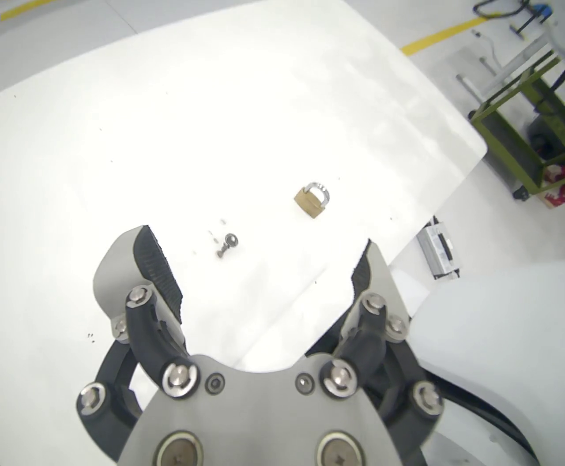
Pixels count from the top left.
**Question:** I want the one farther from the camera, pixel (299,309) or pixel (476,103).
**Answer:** pixel (476,103)

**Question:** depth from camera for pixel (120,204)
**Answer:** ~27.6cm

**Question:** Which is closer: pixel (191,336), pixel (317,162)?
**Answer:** pixel (191,336)

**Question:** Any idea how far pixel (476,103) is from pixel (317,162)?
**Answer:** ~231.5cm

